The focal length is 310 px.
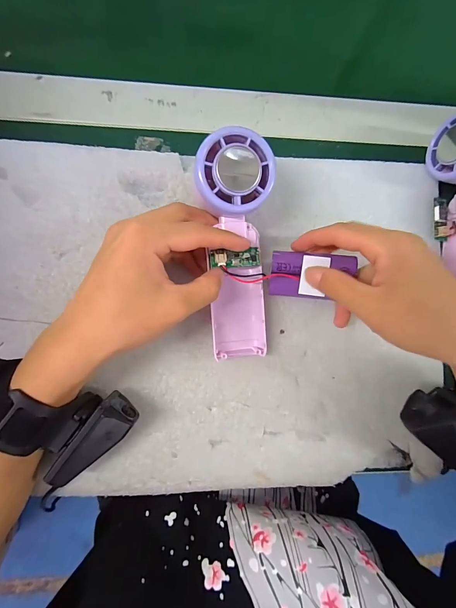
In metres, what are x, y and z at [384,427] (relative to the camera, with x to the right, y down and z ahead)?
(0.137, 0.108, 0.269)

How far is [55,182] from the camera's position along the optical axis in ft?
0.82

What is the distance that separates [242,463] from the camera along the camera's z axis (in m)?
0.26

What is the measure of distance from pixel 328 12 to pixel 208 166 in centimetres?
79.5

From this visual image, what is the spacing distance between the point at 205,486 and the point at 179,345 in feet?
0.39

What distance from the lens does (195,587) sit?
223 millimetres

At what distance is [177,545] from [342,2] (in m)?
1.00

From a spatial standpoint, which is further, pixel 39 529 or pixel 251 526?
pixel 39 529

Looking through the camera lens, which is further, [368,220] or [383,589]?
[368,220]

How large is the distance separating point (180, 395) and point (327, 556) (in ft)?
0.49

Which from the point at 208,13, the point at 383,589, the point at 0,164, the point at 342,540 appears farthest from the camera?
the point at 208,13

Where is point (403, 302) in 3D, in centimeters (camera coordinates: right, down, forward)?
(10.7, -0.1, 18.8)

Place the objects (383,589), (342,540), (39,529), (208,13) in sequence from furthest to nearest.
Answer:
(39,529) → (208,13) → (342,540) → (383,589)

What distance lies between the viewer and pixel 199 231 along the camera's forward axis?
203mm

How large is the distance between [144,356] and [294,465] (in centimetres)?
15.3

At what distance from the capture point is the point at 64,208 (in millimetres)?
249

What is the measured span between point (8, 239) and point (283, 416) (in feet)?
0.87

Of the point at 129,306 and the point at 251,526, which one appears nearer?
the point at 129,306

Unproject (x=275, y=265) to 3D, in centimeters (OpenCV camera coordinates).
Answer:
(3.8, -3.1, 24.6)

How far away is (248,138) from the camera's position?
0.21 meters

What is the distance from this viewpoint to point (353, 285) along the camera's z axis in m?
0.21

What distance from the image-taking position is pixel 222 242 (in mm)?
211

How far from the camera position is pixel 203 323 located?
25.7 cm
